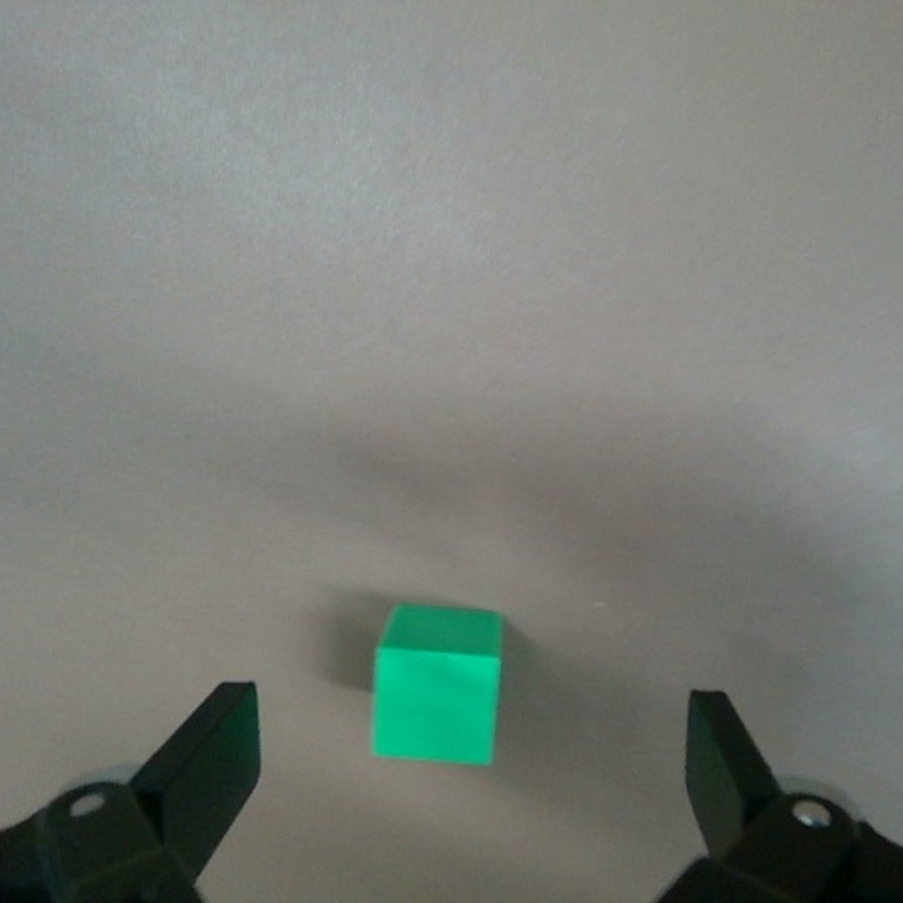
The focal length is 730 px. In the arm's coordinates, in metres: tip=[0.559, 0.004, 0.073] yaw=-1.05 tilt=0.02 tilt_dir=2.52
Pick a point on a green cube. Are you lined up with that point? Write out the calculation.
Green cube: at (441, 653)
Where the gripper would land: (484, 675)
Error right in the picture ≈ -0.012 m
Error up in the picture ≈ 0.006 m
Picture right, in the arm's axes = (cos(yaw), sin(yaw)) = (cos(-1.05), sin(-1.05)) = (0.498, -0.867)
Picture up, in the arm's axes = (-sin(yaw), cos(yaw)) = (0.867, 0.498)
Move = error right × picture right + error up × picture up = -0.012 × (0.498, -0.867) + 0.006 × (0.867, 0.498) = (-0.001, 0.013) m
Goal = tip + move = (0.559, 0.004) + (-0.001, 0.013) = (0.558, 0.017) m
Length of the move = √((-0.001)² + 0.013²) = 0.013 m
Lined up (within 0.02 m)? 0.013 < 0.02, so yes
